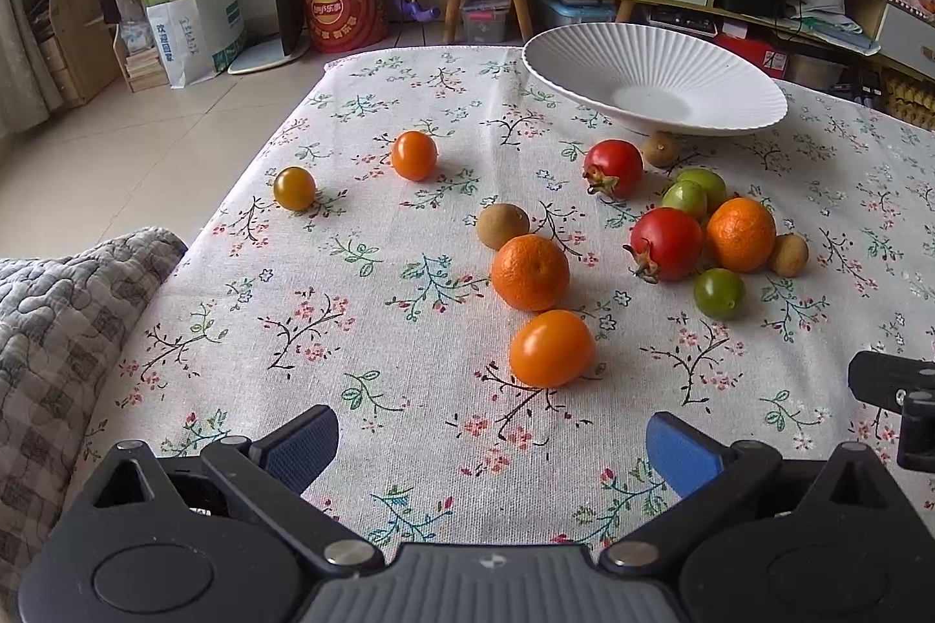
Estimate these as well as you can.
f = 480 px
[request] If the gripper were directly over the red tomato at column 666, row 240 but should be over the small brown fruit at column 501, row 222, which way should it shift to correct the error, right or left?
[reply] left
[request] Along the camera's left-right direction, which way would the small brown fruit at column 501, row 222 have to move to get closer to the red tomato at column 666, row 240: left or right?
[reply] right
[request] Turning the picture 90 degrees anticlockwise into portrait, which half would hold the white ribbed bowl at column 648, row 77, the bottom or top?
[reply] top
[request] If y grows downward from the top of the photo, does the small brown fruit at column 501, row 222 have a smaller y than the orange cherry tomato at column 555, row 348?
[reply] yes
